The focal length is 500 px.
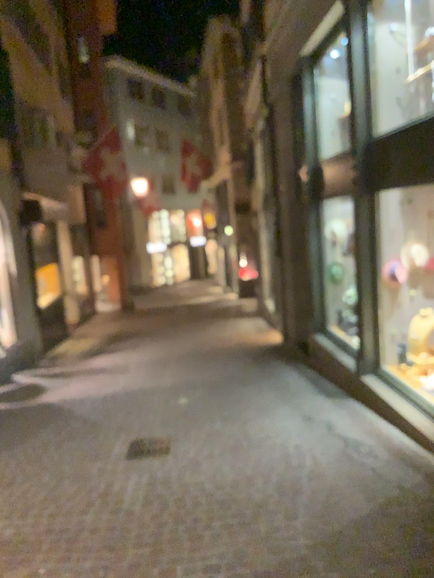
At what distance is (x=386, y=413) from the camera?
445cm

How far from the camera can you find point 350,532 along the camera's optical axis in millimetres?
2703

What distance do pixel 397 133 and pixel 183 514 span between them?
3309mm

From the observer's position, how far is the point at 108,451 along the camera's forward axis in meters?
4.22

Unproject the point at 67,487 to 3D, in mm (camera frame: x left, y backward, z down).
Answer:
(1073, -3590, 1486)

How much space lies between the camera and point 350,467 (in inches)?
137

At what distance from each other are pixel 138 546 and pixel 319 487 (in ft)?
3.94

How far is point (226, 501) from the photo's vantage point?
3178mm

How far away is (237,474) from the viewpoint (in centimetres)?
355

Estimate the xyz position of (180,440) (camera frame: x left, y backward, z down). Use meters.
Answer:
(0.31, -4.34, 1.38)

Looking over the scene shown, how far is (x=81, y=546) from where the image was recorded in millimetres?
2840

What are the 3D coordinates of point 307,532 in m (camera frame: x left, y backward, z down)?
(-0.51, -2.75, 1.39)

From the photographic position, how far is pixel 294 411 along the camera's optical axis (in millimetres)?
4863

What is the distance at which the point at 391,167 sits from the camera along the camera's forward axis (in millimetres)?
4180
